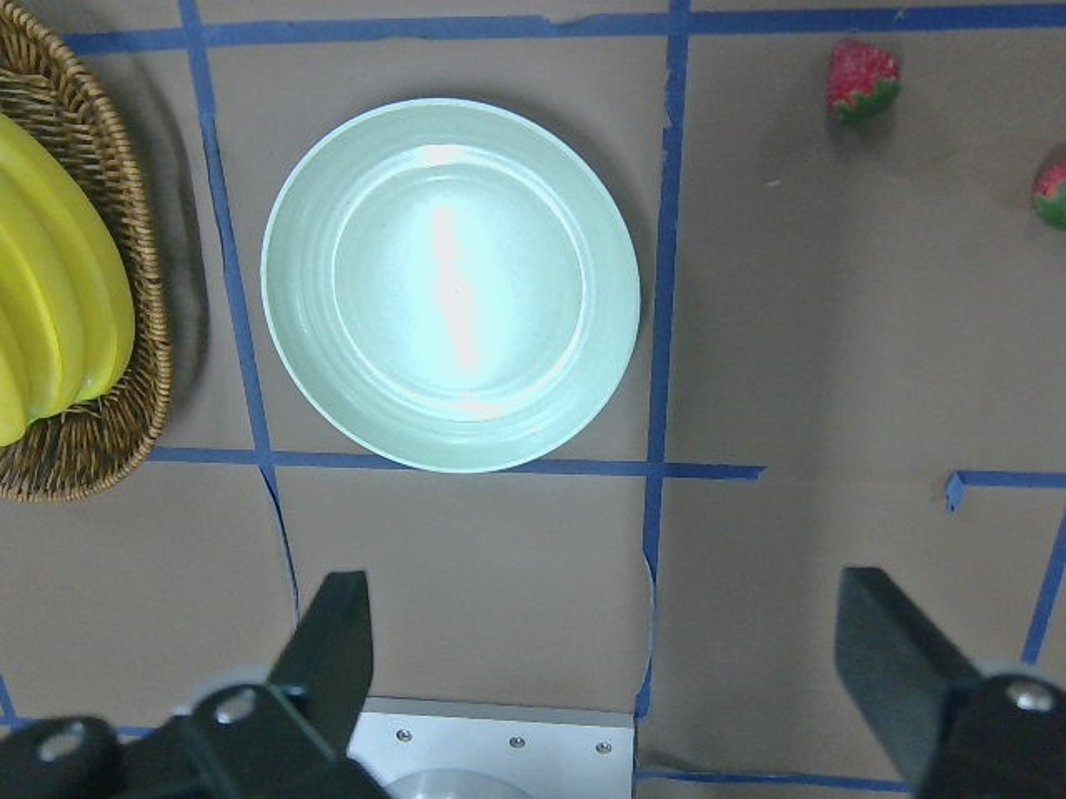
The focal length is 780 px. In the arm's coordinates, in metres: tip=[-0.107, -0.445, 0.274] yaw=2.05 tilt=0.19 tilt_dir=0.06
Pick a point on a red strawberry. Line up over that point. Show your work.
Red strawberry: pixel (863, 74)
Going straight down, the gripper lands at: (617, 284)
Offset right in the picture: about 0.107 m
Offset up in the picture: about 0.097 m
Picture right, in the arm's axes = (cos(yaw), sin(yaw)) = (cos(2.05), sin(2.05)) = (-0.461, 0.887)
Picture up, in the arm's axes = (-sin(yaw), cos(yaw)) = (-0.887, -0.461)
Move = offset right * picture right + offset up * picture up = 0.107 * (-0.461, 0.887) + 0.097 * (-0.887, -0.461) = (-0.135, 0.050) m
Target = tip + move = (-0.107, -0.445) + (-0.135, 0.050) = (-0.242, -0.395) m
Length of the move = sqrt((-0.135)^2 + 0.050^2) = 0.144 m
Already lined up (within 0.02 m)? 0.144 >= 0.02, so no
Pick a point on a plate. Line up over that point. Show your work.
Plate: pixel (453, 283)
Going straight down, the gripper lands at: (617, 284)
Offset right in the picture: about -0.086 m
Offset up in the picture: about -0.001 m
Picture right, in the arm's axes = (cos(yaw), sin(yaw)) = (cos(2.05), sin(2.05)) = (-0.461, 0.887)
Picture up, in the arm's axes = (-sin(yaw), cos(yaw)) = (-0.887, -0.461)
Move = offset right * picture right + offset up * picture up = -0.086 * (-0.461, 0.887) + (-0.001) * (-0.887, -0.461) = (0.041, -0.076) m
Target = tip + move = (-0.107, -0.445) + (0.041, -0.076) = (-0.066, -0.521) m
Length of the move = sqrt(0.041^2 + (-0.076)^2) = 0.086 m
Already lined up (within 0.02 m)? 0.086 >= 0.02, so no
